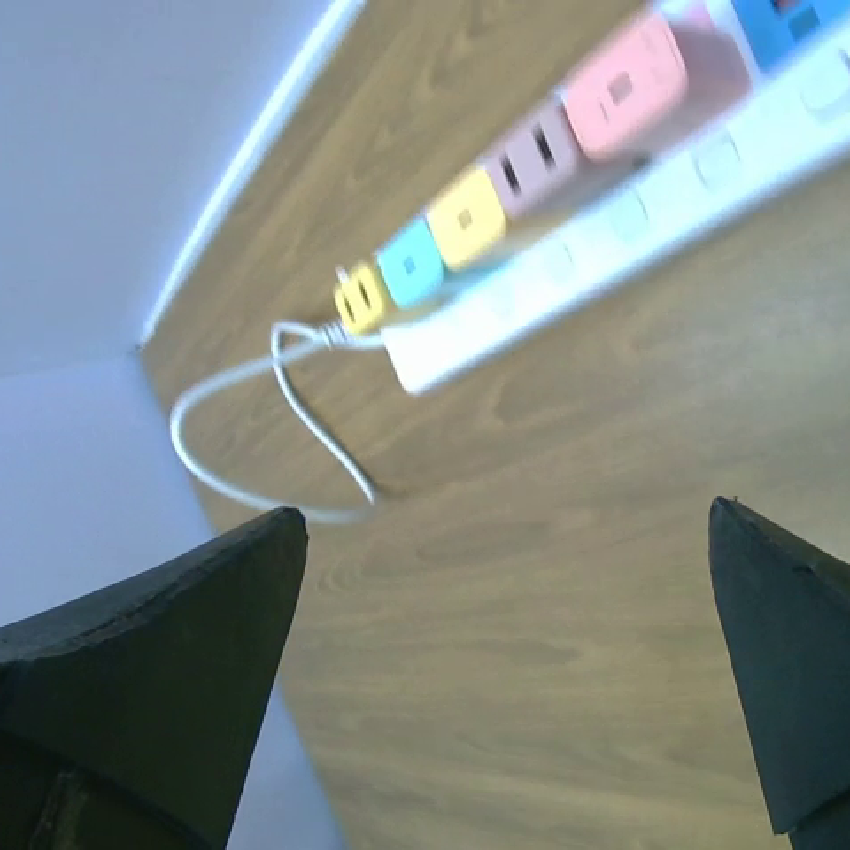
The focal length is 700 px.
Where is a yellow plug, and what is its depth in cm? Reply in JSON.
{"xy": [362, 300], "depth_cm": 33.3}
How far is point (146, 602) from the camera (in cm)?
9.2
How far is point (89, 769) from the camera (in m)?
0.077
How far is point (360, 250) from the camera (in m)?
0.457
